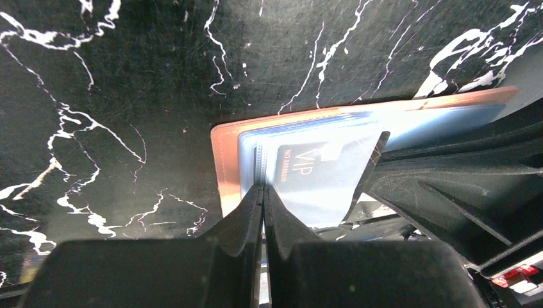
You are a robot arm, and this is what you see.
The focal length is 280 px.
- Estimate the camera's range to the table at (127, 96).
- Roughly 91 mm from the viewpoint.
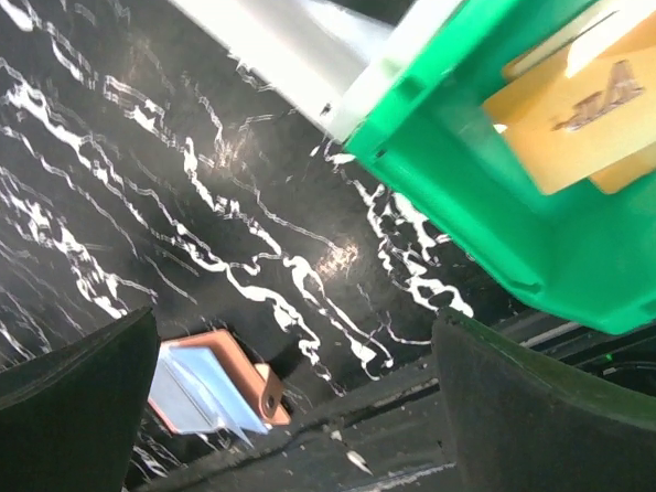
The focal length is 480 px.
- Estimate the camera's range to point (119, 265).
- Roughly 381 mm from the viewpoint.
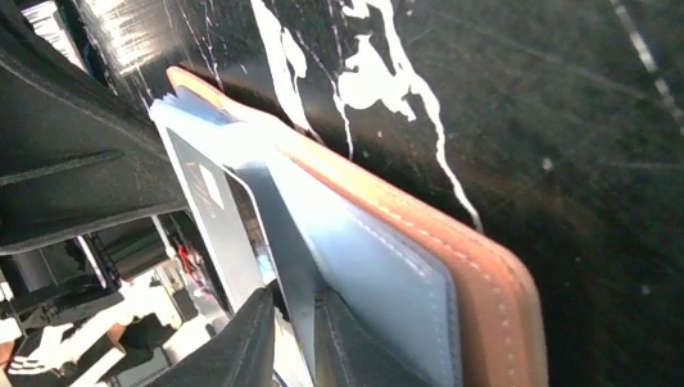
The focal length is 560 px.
- Estimate the camera's range to point (238, 340).
- Roughly 100 mm from the viewpoint.
